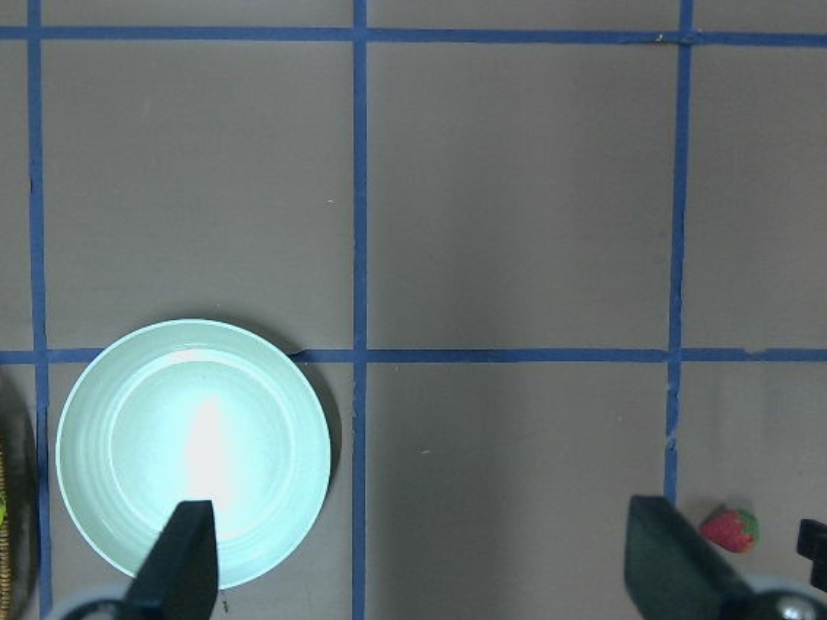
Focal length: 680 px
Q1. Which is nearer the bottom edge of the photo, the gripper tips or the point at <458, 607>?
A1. The point at <458, 607>.

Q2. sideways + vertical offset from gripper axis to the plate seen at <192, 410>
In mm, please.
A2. Left by 153 mm, down by 79 mm.

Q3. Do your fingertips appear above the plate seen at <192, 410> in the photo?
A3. No.

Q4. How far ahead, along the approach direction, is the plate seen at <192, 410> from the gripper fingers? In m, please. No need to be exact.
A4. 0.34 m.

